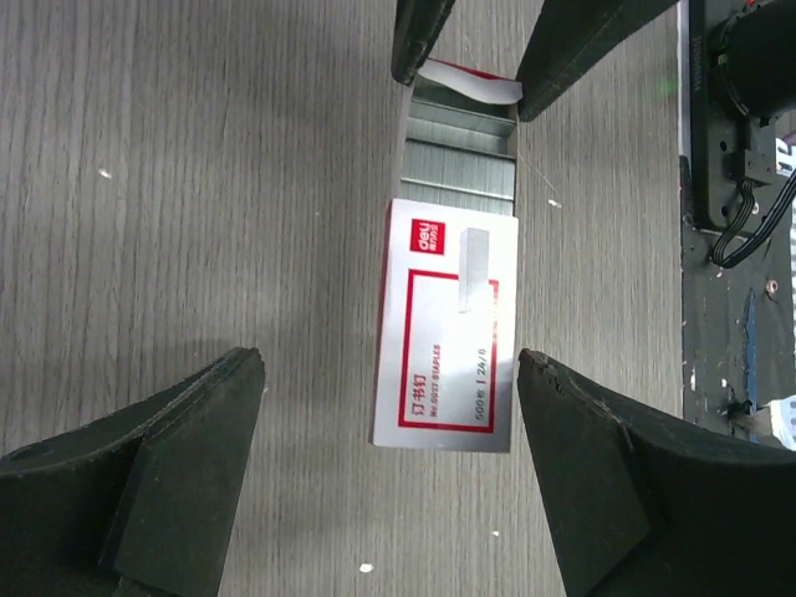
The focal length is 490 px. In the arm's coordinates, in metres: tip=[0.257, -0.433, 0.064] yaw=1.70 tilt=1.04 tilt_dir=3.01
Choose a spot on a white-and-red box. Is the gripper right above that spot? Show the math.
White-and-red box: at (449, 292)
Going straight down, the gripper lands at: (388, 360)
Offset right in the picture: about 0.011 m
Offset up in the picture: about 0.019 m
Picture right, in the arm's axes = (cos(yaw), sin(yaw)) = (cos(1.70), sin(1.70)) = (-0.129, 0.992)
Picture up, in the arm's axes = (-sin(yaw), cos(yaw)) = (-0.992, -0.129)
Move = offset right * picture right + offset up * picture up = 0.011 * (-0.129, 0.992) + 0.019 * (-0.992, -0.129) = (-0.020, 0.008) m
Goal = tip + move = (0.257, -0.433) + (-0.020, 0.008) = (0.237, -0.425) m
Length of the move = sqrt((-0.020)^2 + 0.008^2) = 0.022 m
Lined up (within 0.02 m)? 0.022 >= 0.02, so no
